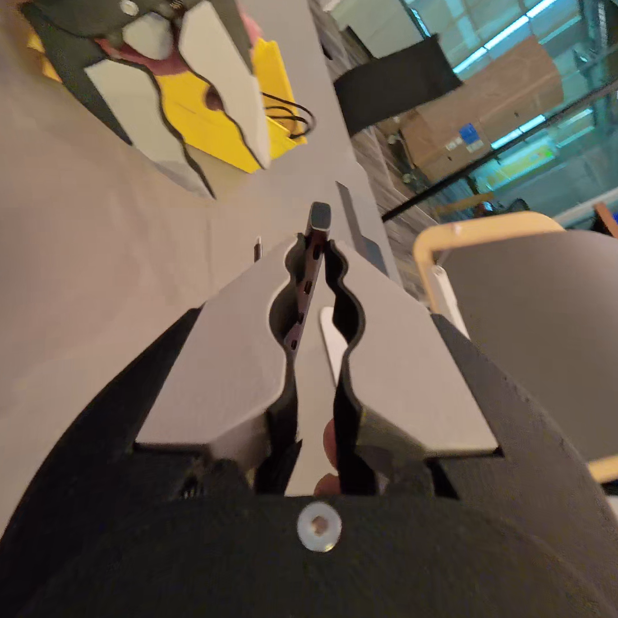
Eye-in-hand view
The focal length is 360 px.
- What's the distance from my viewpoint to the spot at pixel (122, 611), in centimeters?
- about 4.6 centimeters
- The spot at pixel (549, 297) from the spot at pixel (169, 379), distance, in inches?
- about 20.9 inches
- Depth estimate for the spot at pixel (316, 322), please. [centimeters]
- about 53.3 centimeters
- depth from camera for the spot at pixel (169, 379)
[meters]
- about 0.078 meters
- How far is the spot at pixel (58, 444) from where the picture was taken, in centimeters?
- about 6.7 centimeters
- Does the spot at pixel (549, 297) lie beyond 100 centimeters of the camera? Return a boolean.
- false
